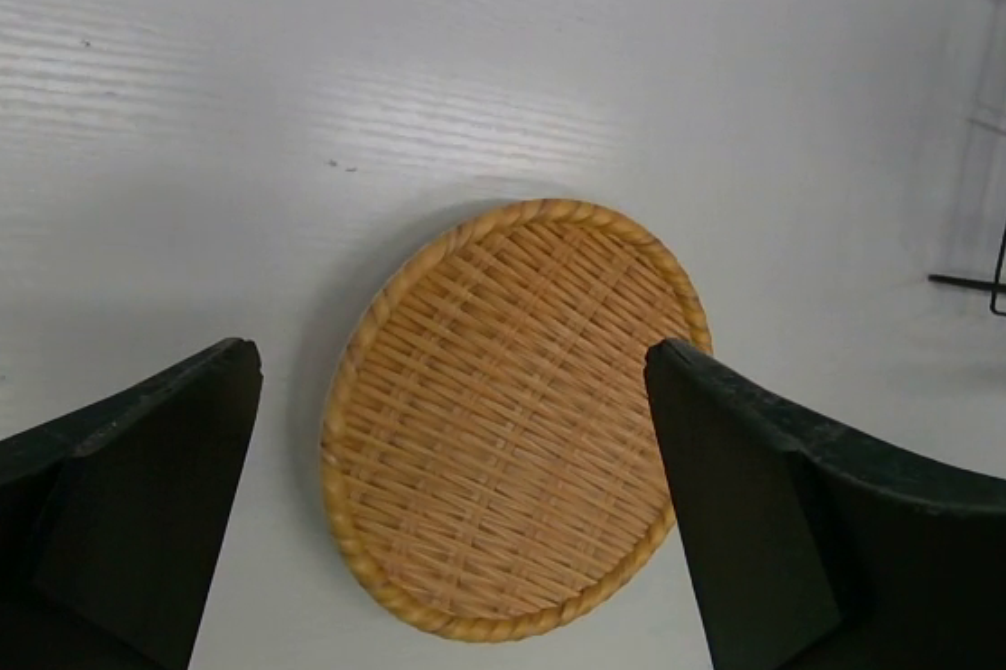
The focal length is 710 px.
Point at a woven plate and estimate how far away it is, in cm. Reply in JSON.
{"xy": [497, 499], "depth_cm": 27.6}
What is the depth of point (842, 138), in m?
0.358
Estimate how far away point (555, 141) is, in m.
0.281
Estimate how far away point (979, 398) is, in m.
0.453
